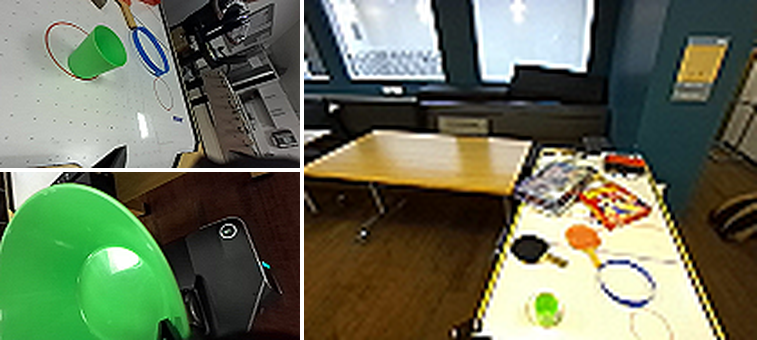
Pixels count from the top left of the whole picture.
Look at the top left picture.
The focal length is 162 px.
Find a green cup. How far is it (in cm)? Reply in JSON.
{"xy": [95, 52], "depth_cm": 24.9}
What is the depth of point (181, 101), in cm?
71.0
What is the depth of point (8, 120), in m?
0.193
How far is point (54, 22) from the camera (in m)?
0.302
